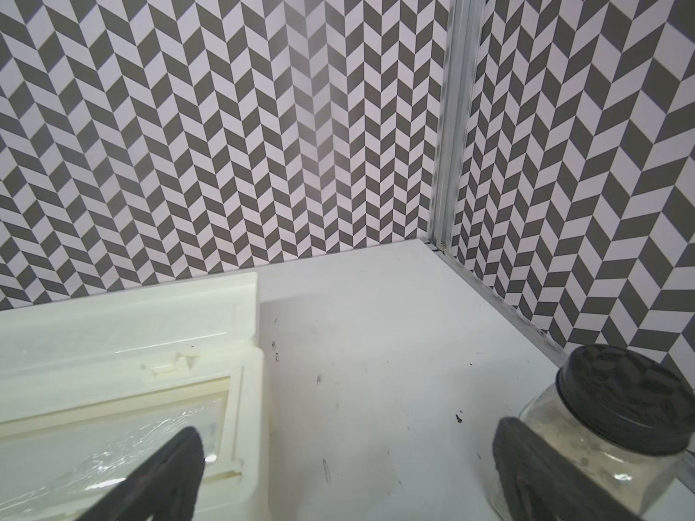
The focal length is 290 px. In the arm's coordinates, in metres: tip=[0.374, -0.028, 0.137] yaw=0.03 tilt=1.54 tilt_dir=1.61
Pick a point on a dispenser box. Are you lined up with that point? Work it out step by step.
Dispenser box: pixel (71, 351)
Going straight down, the gripper lands: below the image
Offset right in the image ~ -0.246 m
Offset up in the image ~ 0.147 m
Image right, in the arm's axes = (cos(yaw), sin(yaw)) = (cos(0.03), sin(0.03)) = (1.000, 0.030)
Image up, in the arm's axes = (-sin(yaw), cos(yaw)) = (-0.030, 1.000)
Move = offset right * image right + offset up * image up = -0.246 * (1.000, 0.030) + 0.147 * (-0.030, 1.000) = (-0.250, 0.140) m
Target = tip + move = (0.374, -0.028) + (-0.250, 0.140) = (0.124, 0.112) m
Distance to move = sqrt((-0.250)**2 + 0.140**2) = 0.287 m
Lined up (within 0.02 m)? 0.287 >= 0.02, so no
